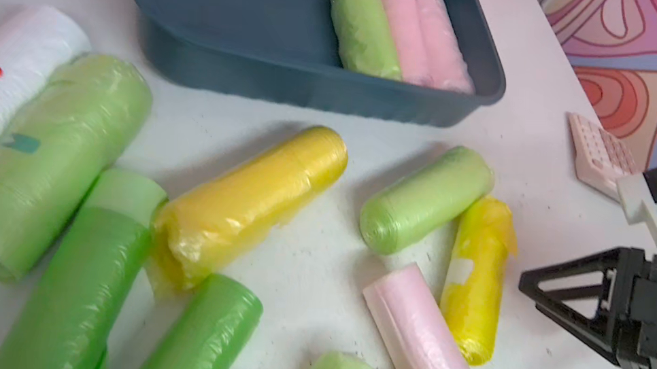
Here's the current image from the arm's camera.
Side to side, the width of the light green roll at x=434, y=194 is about 49 mm.
